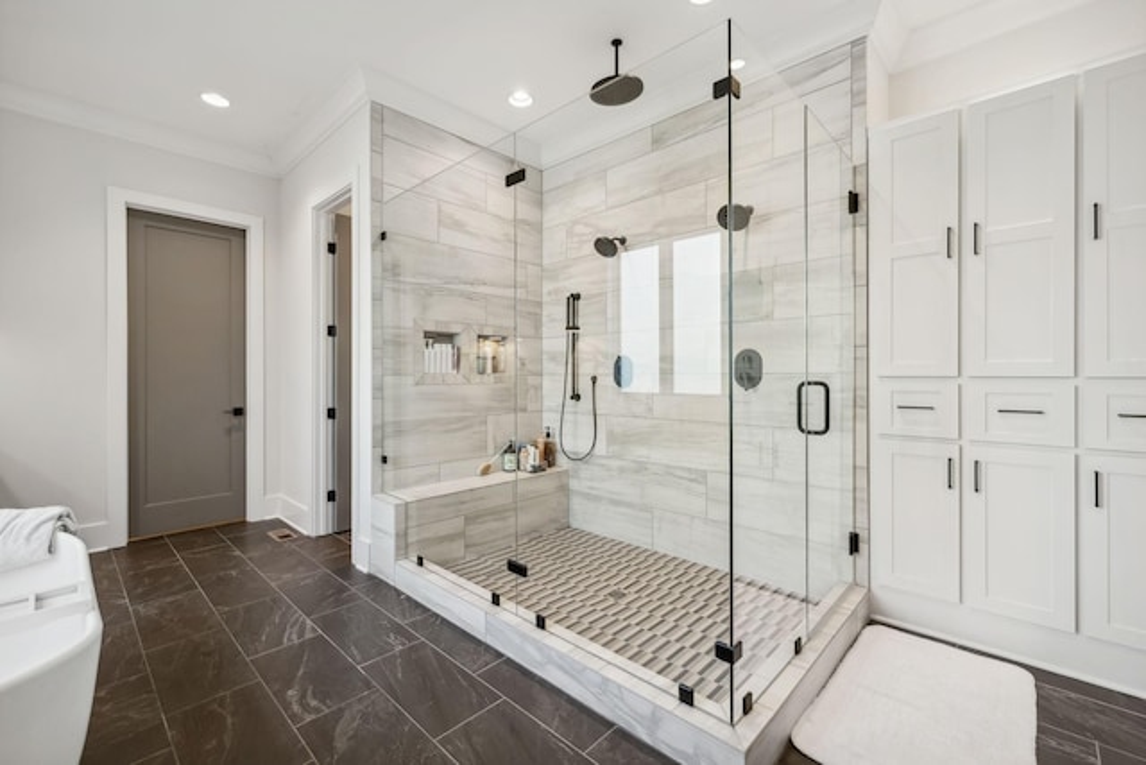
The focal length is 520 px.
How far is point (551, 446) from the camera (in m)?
3.164
